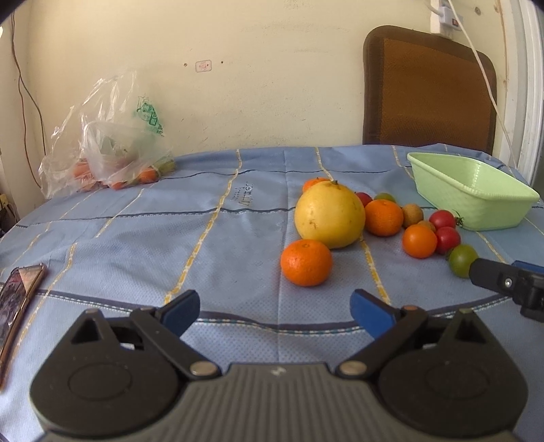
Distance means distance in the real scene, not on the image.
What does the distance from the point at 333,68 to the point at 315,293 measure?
1.470 ft

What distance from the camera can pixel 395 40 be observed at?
0.349 metres

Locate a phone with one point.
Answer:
(17,306)

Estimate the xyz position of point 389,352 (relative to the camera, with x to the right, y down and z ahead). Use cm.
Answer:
(3.3, 3.5, 6.4)

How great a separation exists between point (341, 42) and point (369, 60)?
0.225ft

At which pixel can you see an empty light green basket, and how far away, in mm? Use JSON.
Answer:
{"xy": [476, 201], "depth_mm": 206}

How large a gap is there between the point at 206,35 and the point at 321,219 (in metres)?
0.460

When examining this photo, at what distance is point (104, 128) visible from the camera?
1.170ft

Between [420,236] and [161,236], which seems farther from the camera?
[161,236]

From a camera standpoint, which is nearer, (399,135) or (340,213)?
(340,213)

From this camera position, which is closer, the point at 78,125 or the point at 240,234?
the point at 240,234

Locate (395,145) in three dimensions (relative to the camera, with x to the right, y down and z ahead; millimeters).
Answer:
(237, -178, 450)

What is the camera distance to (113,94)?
385mm

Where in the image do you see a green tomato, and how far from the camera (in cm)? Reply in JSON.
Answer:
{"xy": [462, 259], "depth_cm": 17.1}

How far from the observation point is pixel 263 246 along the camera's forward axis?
23.5cm

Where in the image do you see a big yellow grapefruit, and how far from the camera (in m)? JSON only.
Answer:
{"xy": [329, 213], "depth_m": 0.201}

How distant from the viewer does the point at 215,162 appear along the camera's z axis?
1.637 feet

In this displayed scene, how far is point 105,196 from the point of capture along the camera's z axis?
0.393 metres

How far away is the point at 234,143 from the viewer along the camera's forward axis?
0.508 meters

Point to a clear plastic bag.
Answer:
[112,150]

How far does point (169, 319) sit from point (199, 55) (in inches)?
20.09

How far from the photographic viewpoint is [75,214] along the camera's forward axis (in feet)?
1.093
